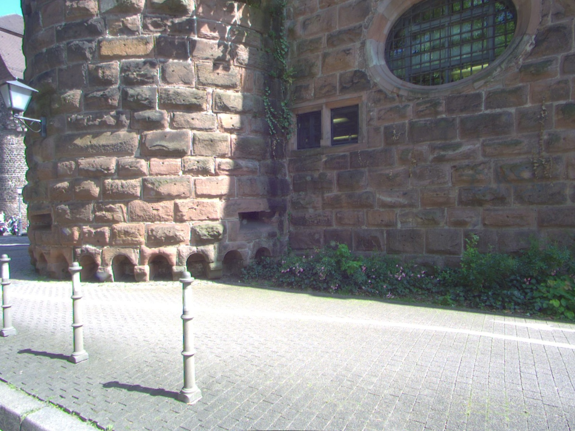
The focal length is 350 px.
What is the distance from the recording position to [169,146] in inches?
263

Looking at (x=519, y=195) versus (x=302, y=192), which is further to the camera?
(x=302, y=192)

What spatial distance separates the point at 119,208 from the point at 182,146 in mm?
1648

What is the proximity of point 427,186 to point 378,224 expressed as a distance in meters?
1.14

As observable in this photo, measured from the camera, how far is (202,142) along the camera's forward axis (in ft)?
22.5

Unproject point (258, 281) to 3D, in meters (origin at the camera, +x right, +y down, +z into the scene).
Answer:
(-0.61, 1.31, 7.25)

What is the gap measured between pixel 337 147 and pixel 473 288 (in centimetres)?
373

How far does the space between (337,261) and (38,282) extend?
5.92 metres

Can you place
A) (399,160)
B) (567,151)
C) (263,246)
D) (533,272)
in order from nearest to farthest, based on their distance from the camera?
(533,272) < (567,151) < (399,160) < (263,246)

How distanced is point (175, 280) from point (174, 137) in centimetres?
266

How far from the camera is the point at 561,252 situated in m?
4.97

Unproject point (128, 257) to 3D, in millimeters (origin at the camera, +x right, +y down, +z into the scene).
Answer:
(-3201, 811, 7016)

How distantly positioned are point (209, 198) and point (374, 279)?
3483mm

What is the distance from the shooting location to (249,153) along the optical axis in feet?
24.1

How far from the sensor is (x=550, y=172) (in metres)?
5.71

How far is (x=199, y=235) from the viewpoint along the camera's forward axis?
6.83 metres

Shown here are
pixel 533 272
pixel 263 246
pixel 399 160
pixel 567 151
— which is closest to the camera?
pixel 533 272

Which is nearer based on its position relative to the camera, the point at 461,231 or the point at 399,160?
the point at 461,231

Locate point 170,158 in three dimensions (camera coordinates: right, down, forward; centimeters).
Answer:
(-226, -106, 677)

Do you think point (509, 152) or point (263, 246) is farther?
point (263, 246)

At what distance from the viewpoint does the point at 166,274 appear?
23.4 ft

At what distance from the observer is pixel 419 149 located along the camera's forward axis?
6723mm

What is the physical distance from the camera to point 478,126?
621 cm
